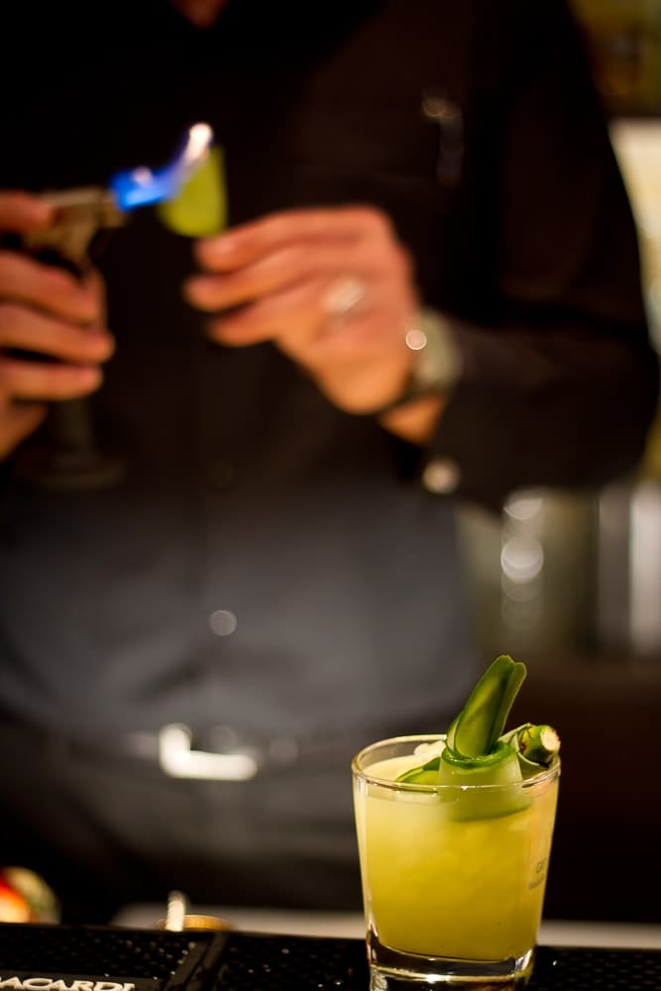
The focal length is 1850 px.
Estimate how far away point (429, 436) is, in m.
1.180
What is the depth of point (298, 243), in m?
1.051
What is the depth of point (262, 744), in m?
1.229
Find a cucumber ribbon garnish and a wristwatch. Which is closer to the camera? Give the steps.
Cucumber ribbon garnish: pixel (490, 741), depth ≈ 74.1 cm
Wristwatch: pixel (429, 360), depth ≈ 113.8 cm
Comparison: 74.1 < 113.8
Closer: cucumber ribbon garnish
